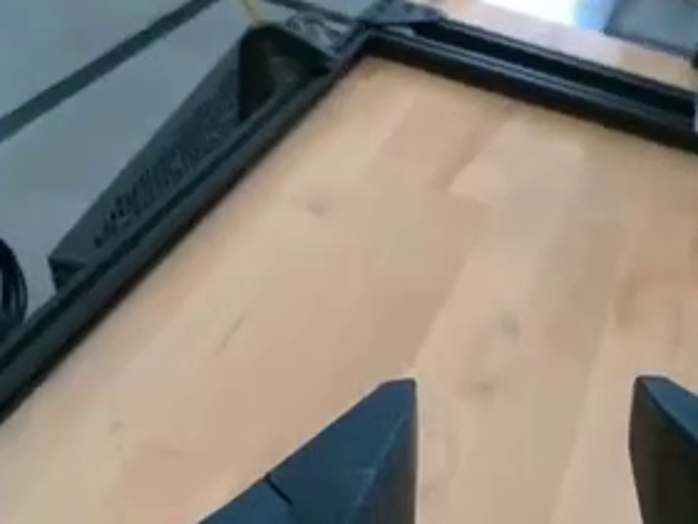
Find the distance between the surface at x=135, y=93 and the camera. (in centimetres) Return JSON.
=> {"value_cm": 221.5}
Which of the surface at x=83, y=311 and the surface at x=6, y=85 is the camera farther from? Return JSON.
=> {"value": "surface at x=6, y=85"}
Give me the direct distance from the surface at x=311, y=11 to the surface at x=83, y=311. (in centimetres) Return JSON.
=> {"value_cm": 238.3}
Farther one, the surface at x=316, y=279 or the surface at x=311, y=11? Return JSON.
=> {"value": "surface at x=311, y=11"}
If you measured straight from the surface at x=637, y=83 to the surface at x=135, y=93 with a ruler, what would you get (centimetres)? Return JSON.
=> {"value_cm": 176.6}
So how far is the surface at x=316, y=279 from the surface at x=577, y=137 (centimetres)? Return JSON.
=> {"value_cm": 27.2}
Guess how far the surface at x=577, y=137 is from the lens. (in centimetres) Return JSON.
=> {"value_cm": 62.7}
